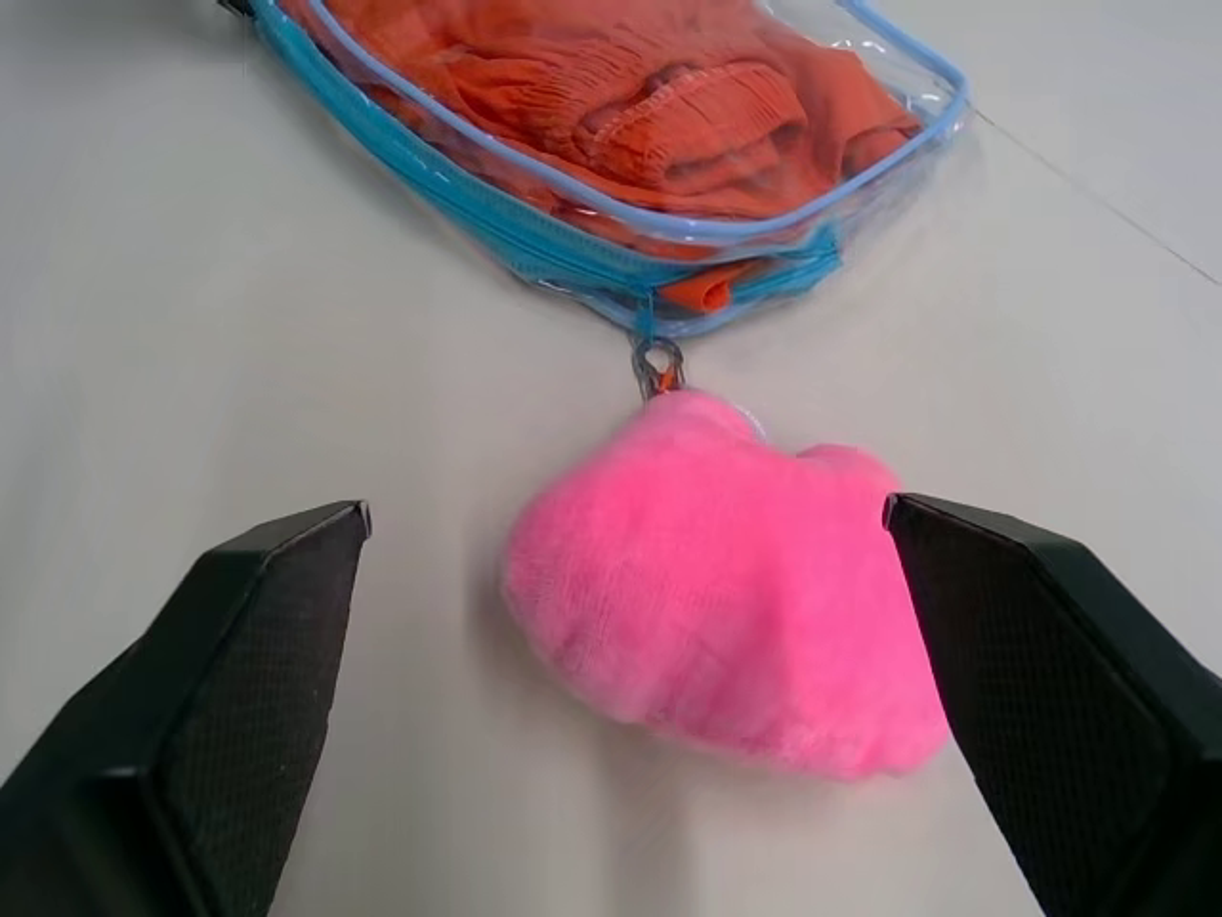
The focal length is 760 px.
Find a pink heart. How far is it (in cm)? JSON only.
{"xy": [734, 604], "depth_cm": 13.2}
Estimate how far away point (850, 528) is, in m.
0.145
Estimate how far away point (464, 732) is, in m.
0.159
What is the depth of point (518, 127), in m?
0.231
